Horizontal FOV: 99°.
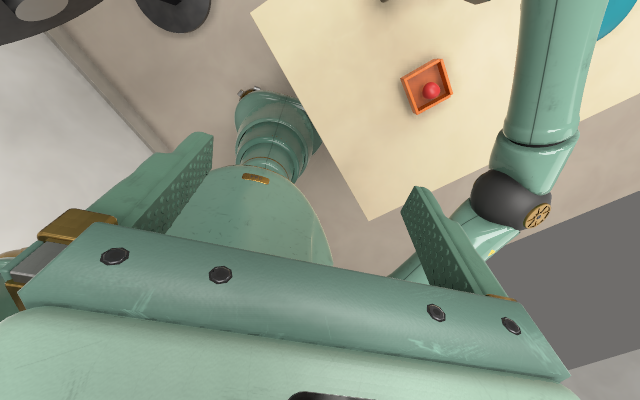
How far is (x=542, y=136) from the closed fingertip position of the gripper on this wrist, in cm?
29.0

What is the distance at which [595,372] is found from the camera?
292.2cm

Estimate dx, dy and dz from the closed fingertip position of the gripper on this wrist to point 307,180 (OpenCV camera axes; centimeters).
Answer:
(-8.0, -11.6, 165.7)

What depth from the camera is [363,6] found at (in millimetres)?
662

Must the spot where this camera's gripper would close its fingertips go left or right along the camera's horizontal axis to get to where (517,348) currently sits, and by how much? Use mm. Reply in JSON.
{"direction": "right", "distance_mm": 48}

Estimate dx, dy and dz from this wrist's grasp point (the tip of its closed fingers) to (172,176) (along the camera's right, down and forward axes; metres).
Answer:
(-0.052, 0.004, -0.050)

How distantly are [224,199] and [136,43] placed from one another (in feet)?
4.604

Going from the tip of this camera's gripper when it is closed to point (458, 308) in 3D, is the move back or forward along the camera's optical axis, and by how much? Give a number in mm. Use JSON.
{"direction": "back", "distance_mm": 84}

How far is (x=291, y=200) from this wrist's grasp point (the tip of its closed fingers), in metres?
0.460

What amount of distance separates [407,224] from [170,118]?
5.813 feet

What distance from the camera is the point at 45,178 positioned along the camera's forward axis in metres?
0.986

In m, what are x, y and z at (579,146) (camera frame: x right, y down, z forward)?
(1.681, -0.347, 1.767)

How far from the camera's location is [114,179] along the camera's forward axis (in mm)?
1247

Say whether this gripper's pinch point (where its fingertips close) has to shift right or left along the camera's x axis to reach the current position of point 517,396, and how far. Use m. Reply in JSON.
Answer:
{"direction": "right", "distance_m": 0.041}

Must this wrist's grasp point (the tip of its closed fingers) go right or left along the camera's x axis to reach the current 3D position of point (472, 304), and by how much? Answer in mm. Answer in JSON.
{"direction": "right", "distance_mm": 42}

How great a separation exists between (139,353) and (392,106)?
825 mm

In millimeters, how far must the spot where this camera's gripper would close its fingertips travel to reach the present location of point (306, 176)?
1651

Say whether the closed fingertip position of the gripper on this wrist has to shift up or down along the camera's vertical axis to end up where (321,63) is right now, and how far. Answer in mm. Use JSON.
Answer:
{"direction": "up", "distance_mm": 346}

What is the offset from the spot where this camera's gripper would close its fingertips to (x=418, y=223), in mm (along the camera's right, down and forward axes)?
(54, 25, -11)

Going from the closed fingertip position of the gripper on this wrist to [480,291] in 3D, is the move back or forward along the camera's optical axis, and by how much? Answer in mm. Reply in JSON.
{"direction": "back", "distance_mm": 56}
